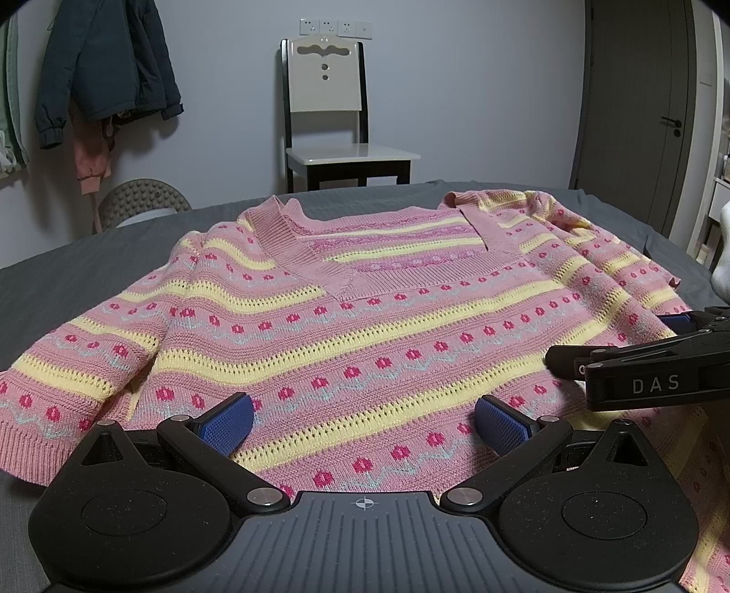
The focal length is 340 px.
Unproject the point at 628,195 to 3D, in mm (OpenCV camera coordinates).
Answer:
(1766, -827, 1641)

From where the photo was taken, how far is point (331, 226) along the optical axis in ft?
0.99

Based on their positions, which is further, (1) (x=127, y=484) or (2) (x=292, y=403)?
(2) (x=292, y=403)

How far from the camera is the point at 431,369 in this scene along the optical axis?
0.527 ft

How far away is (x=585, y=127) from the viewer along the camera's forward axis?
6.102 ft

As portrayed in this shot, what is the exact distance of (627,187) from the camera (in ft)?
5.38

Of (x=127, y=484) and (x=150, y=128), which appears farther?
(x=150, y=128)

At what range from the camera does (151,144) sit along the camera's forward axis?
44.57 inches

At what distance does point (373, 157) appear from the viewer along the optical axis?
1.07 m

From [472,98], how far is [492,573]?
6.736 feet

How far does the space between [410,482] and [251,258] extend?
193 mm

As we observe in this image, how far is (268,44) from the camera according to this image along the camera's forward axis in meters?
1.07

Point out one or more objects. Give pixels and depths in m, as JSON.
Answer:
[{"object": "grey bed", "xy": [91, 274], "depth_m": 0.252}, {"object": "pink patterned sweater", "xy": [365, 329], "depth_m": 0.183}]

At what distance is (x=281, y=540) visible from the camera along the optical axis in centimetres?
5.0

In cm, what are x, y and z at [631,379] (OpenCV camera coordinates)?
(10.9, 2.4, 10.6)

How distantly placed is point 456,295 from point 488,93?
196.8 centimetres

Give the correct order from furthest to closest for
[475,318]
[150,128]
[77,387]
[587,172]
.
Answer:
1. [587,172]
2. [150,128]
3. [475,318]
4. [77,387]

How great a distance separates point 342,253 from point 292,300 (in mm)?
68
